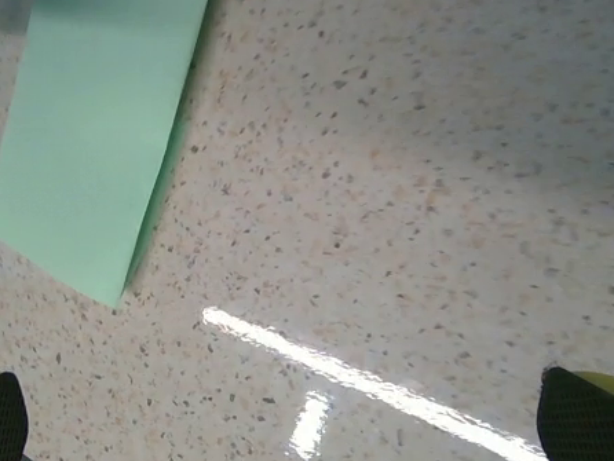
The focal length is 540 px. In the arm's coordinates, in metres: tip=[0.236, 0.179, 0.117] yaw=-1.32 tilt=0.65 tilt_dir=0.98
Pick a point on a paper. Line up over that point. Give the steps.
Paper: pixel (108, 70)
Going straight down, the gripper lands at: (423, 297)
Gap right in the image: about -0.147 m
Gap up in the image: about 0.100 m
Image right, in the arm's axes = (cos(yaw), sin(yaw)) = (cos(-1.32), sin(-1.32)) = (0.248, -0.969)
Image up, in the arm's axes = (-sin(yaw), cos(yaw)) = (0.969, 0.248)
Move = gap right * image right + gap up * image up = -0.147 * (0.248, -0.969) + 0.100 * (0.969, 0.248) = (0.060, 0.167) m
Goal = tip + move = (0.236, 0.179) + (0.060, 0.167) = (0.296, 0.346) m
Length of the move = sqrt(0.060^2 + 0.167^2) = 0.177 m
Lined up before moving (within 0.02 m)? 0.177 >= 0.02, so no
